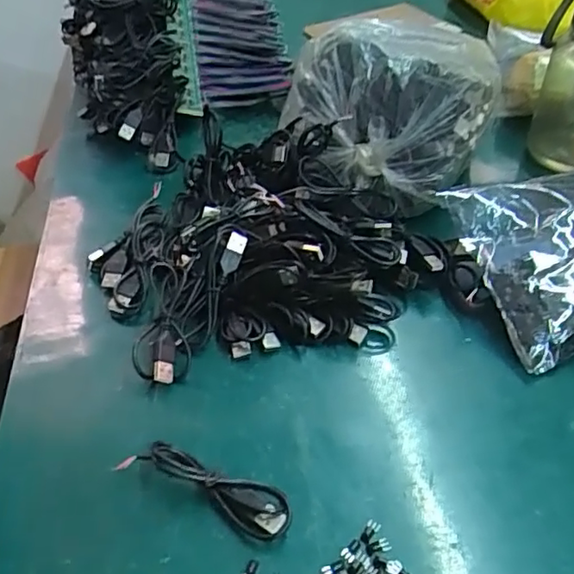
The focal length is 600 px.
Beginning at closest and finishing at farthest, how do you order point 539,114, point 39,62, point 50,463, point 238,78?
1. point 50,463
2. point 539,114
3. point 238,78
4. point 39,62

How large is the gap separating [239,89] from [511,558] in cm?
49.6

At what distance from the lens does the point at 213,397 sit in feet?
1.251

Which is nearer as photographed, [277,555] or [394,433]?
[277,555]

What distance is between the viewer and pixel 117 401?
1.236 feet

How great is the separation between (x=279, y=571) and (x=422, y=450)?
0.109 meters

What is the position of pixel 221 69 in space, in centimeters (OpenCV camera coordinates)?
(-6.7, -22.5, 62.3)

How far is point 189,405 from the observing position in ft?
1.236

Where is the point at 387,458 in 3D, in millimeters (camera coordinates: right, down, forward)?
(58, 100, 348)

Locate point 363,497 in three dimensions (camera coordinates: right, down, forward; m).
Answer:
(0.042, 0.115, 0.330)

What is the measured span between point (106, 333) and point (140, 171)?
0.207 m

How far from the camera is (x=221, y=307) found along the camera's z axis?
41.7 centimetres

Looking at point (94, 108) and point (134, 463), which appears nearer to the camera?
point (134, 463)

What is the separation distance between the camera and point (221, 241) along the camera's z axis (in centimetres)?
42.4

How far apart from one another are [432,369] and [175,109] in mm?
356

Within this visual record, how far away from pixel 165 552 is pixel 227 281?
0.178 meters

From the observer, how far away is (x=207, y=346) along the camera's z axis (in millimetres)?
406

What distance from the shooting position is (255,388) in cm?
38.7

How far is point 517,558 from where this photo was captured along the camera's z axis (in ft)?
1.008

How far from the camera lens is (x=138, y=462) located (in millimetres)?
336

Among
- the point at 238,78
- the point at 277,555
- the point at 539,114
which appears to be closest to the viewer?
the point at 277,555

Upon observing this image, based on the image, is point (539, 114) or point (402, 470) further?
point (539, 114)

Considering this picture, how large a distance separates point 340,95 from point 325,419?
0.243 metres
